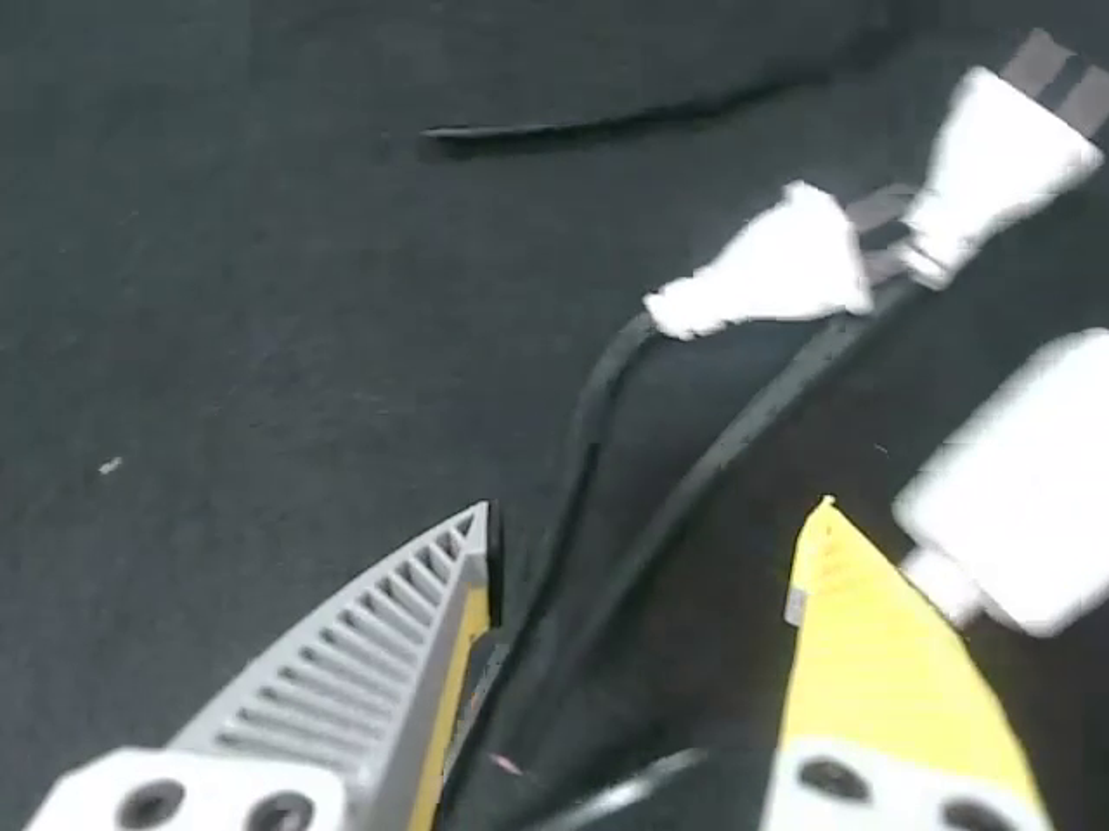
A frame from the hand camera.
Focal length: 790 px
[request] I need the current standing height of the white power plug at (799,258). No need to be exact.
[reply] Its top is 2 centimeters up.
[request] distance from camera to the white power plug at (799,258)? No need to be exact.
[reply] Looks like 15 centimeters.
